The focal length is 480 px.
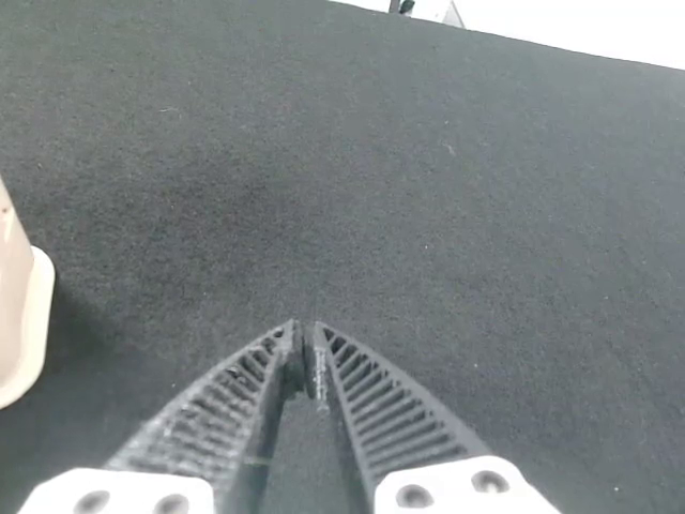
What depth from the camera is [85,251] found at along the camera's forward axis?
0.23 meters

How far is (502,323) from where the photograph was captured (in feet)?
0.83

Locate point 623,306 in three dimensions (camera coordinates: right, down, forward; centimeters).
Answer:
(16.3, 3.2, 27.8)

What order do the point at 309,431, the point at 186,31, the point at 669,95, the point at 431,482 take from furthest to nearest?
the point at 669,95
the point at 186,31
the point at 309,431
the point at 431,482

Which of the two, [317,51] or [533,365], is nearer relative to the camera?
[533,365]

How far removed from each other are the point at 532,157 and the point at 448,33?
152mm

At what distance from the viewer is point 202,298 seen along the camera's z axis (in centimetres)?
23.0

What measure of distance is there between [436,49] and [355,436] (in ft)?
1.23

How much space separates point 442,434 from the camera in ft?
0.29

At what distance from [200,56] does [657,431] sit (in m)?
0.34

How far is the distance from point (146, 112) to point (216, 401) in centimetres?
23.9

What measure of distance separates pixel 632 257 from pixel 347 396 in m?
0.27

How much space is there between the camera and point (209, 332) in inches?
8.68

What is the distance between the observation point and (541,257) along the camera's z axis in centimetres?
28.7

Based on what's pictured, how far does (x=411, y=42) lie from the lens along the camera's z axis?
15.69 inches

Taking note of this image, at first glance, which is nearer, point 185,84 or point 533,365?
point 533,365

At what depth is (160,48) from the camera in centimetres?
32.6

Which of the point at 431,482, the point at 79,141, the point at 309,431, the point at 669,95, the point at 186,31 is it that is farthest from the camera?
the point at 669,95

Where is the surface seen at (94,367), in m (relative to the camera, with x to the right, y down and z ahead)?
(-0.100, 0.048, 0.203)

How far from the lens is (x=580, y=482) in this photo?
21.5 cm

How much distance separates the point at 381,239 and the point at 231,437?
0.624 feet

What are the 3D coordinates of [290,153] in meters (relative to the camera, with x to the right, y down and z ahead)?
(-0.028, -0.059, 0.295)
